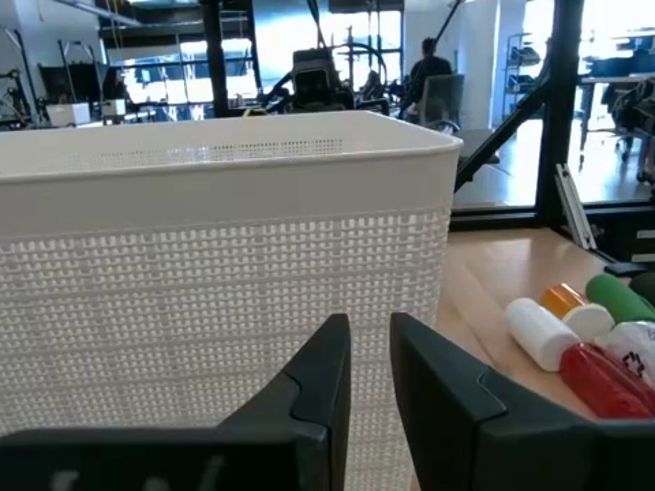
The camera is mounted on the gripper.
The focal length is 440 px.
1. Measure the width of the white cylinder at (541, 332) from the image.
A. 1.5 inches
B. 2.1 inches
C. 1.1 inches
A
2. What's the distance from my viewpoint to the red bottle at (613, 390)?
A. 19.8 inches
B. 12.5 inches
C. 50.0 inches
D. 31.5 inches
B
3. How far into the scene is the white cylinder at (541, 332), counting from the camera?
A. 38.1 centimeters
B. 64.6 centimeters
A
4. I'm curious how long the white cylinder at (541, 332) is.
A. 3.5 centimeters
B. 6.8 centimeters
B
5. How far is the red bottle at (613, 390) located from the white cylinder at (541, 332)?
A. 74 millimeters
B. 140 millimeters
A
